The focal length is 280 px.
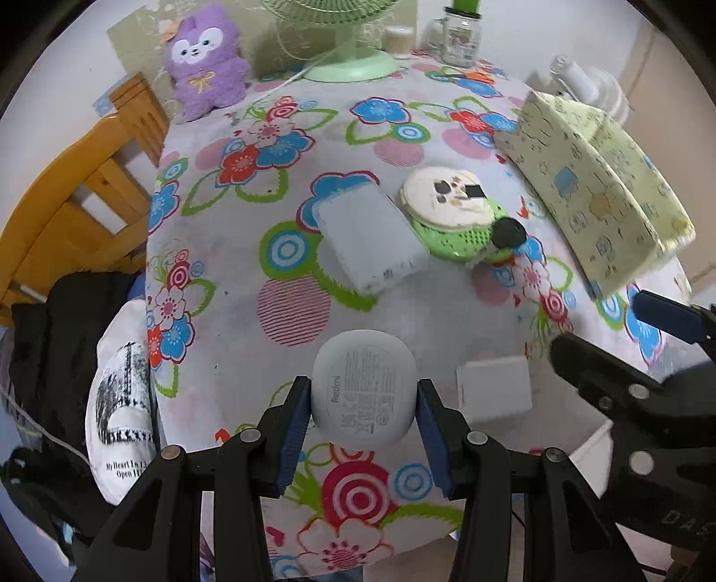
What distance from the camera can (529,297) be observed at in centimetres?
20.1

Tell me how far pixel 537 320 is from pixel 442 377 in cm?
9.7

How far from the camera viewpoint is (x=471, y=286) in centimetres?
20.6

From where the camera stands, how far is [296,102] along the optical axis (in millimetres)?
316

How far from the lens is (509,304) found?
0.200 m

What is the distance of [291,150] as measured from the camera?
0.270 metres

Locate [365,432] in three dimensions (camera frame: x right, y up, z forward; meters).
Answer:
(0.002, -0.048, 0.103)

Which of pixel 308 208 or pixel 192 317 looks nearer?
pixel 192 317

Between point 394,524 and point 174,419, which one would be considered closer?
point 394,524

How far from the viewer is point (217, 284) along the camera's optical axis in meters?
0.217

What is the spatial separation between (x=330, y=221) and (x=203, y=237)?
14.0 cm

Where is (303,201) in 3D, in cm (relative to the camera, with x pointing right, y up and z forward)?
(-5.4, 10.4, 24.0)

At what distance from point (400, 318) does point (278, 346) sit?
0.303 ft

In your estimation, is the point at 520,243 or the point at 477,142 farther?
the point at 477,142

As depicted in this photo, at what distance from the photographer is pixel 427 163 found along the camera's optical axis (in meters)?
0.253

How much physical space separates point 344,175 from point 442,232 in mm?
115

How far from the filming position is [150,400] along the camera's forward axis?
330 millimetres
